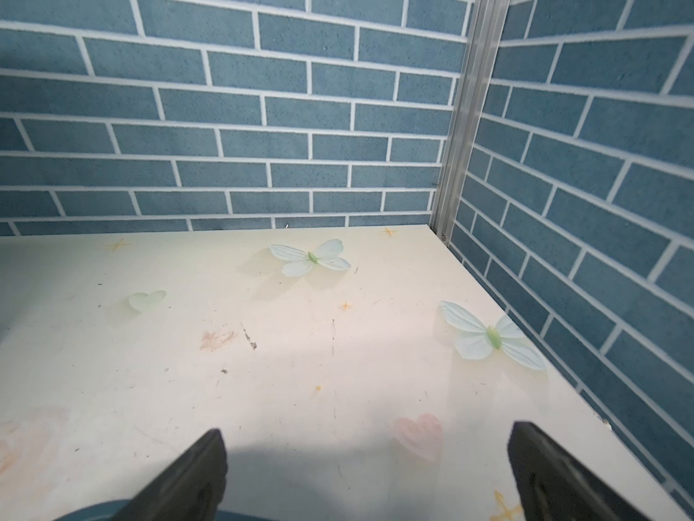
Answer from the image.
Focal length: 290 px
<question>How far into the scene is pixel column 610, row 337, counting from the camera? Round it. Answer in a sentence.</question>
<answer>It's roughly 27 centimetres from the lens.</answer>
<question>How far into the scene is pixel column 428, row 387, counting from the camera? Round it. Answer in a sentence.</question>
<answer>It's roughly 25 centimetres from the lens.</answer>
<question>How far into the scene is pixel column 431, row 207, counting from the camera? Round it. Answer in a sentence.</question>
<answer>It's roughly 54 centimetres from the lens.</answer>
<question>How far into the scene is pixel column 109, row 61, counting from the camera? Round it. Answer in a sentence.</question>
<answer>It's roughly 37 centimetres from the lens.</answer>
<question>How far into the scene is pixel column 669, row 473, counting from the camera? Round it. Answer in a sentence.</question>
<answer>It's roughly 22 centimetres from the lens.</answer>
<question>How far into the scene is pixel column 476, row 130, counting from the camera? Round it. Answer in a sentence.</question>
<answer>It's roughly 45 centimetres from the lens.</answer>
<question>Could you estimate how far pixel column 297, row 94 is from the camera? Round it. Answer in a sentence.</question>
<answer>The depth is 41 centimetres.</answer>
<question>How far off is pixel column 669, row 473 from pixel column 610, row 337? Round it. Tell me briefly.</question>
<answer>approx 11 centimetres</answer>
